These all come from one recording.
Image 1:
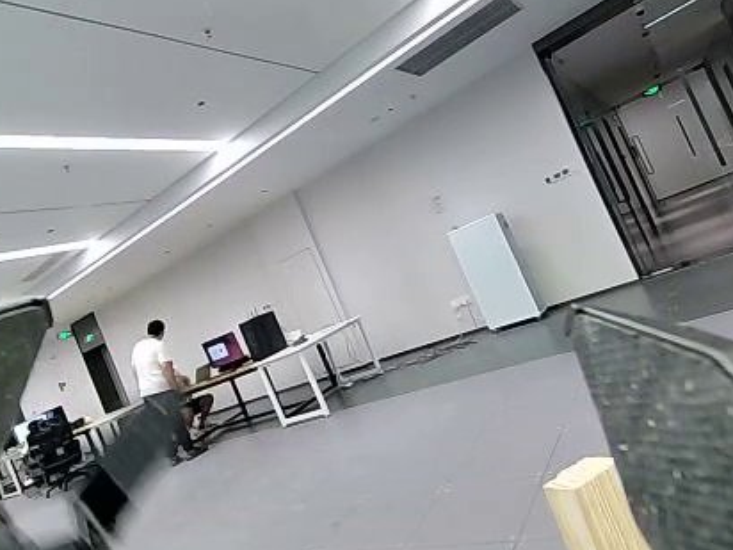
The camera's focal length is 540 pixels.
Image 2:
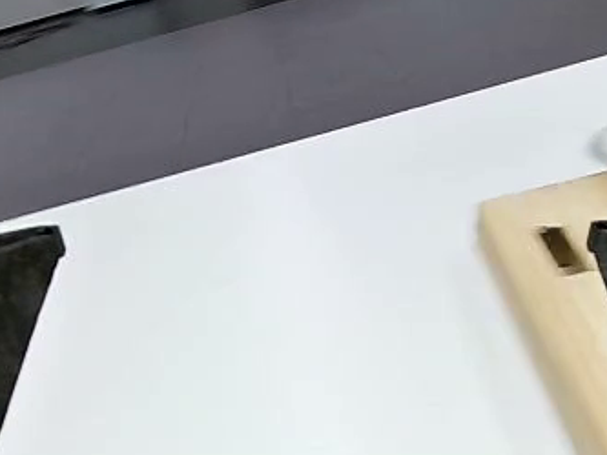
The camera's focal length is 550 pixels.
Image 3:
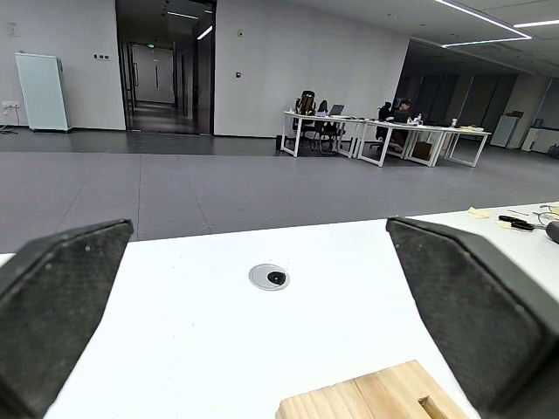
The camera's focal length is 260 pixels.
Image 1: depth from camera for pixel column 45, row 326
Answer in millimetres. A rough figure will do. about 87 mm
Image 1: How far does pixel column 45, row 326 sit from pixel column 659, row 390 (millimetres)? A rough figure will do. about 94 mm
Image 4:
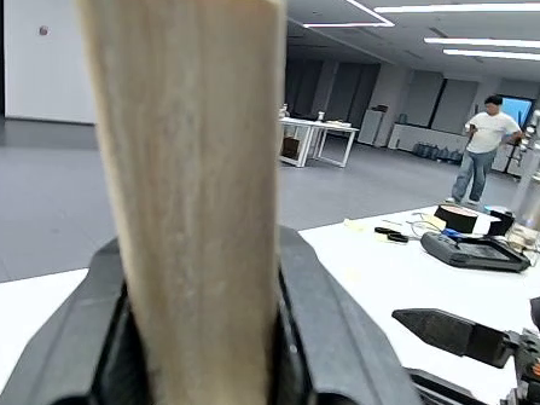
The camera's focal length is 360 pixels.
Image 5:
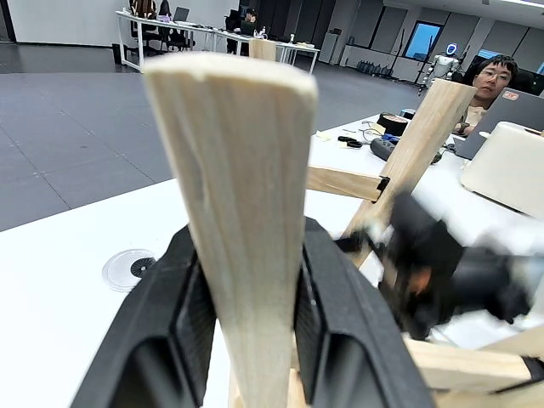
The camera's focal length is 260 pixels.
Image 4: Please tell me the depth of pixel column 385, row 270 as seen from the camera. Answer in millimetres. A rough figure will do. about 702 mm
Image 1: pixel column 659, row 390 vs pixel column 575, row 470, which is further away pixel column 575, row 470
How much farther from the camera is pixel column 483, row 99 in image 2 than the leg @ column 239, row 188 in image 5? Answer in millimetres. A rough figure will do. 435 mm
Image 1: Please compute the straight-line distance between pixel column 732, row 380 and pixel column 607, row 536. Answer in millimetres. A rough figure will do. about 205 mm
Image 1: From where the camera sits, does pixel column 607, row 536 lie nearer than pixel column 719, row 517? no
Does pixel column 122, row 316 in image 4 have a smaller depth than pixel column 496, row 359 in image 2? yes
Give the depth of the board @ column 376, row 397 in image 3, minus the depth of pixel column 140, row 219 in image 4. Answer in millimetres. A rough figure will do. 167 mm
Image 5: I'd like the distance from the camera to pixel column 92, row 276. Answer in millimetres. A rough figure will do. about 272 mm
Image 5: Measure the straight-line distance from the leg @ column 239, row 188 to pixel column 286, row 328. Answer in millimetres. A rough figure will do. about 45 mm
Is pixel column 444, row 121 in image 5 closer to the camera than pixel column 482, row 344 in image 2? yes
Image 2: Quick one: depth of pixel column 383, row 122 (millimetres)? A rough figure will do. about 505 mm
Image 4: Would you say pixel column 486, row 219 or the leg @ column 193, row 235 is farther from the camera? pixel column 486, row 219
